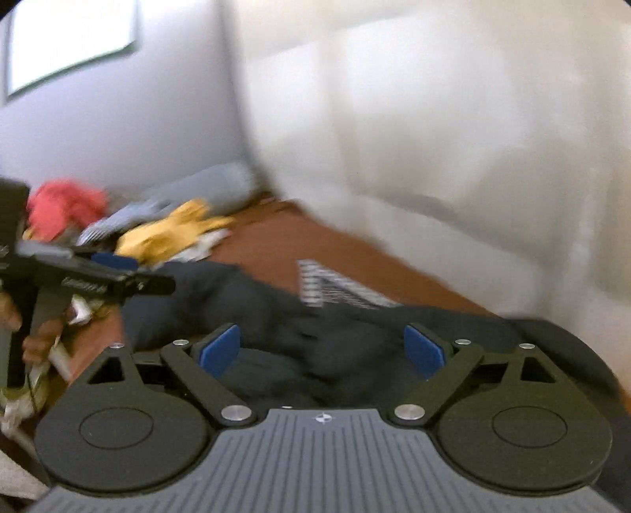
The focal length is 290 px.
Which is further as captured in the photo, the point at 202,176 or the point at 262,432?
the point at 202,176

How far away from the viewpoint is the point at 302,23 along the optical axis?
0.482m

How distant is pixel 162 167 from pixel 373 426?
0.942 metres

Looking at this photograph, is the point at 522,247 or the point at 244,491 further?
the point at 522,247

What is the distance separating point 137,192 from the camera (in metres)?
0.726

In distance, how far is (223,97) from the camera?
0.791m

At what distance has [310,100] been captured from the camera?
59.6cm

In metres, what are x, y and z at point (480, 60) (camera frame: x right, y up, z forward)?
(0.207, 0.268, 0.273)

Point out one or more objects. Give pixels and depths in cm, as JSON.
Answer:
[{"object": "patterned rug", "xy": [335, 292], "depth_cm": 46.5}]

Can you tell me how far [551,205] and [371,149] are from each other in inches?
13.55

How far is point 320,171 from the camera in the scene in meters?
0.689

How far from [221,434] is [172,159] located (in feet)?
3.056

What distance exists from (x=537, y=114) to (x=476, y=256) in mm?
237

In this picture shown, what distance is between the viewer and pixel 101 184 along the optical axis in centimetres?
67.2

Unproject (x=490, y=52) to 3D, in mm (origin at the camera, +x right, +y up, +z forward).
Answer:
(215, 273, 255)

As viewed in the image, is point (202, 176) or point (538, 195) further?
point (202, 176)

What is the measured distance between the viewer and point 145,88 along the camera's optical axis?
2.089 ft

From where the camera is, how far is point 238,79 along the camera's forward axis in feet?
2.580
